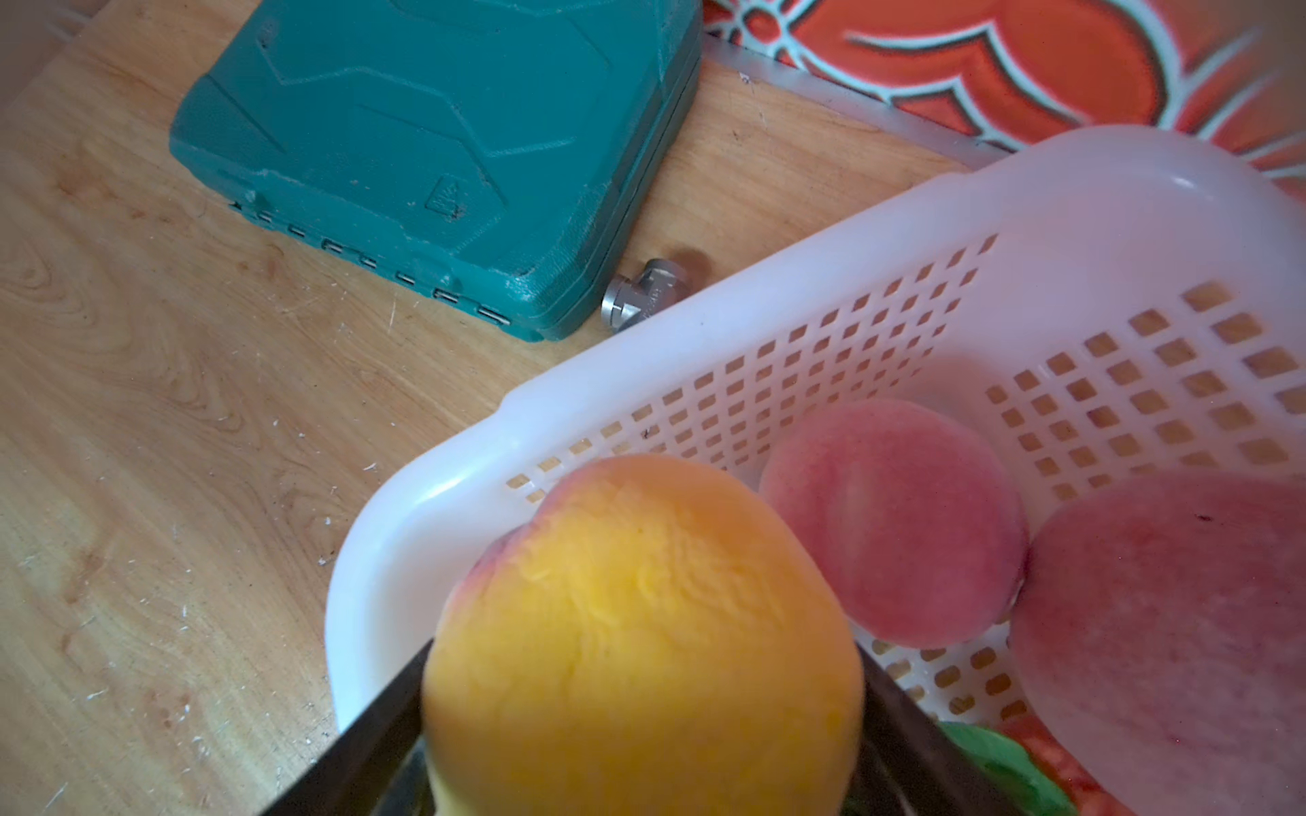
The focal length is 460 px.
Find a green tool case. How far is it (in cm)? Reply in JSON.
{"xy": [453, 141], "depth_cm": 21.7}
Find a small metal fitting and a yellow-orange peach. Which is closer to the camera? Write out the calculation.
Small metal fitting: pixel (640, 293), depth ≈ 23.3 cm
Yellow-orange peach: pixel (637, 636), depth ≈ 6.5 cm
Compare the depths: 6.5 < 23.3
Closer to the camera: yellow-orange peach
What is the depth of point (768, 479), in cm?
15.5
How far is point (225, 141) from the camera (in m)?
0.235
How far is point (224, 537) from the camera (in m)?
0.241
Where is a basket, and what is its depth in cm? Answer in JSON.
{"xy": [706, 368], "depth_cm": 13.2}
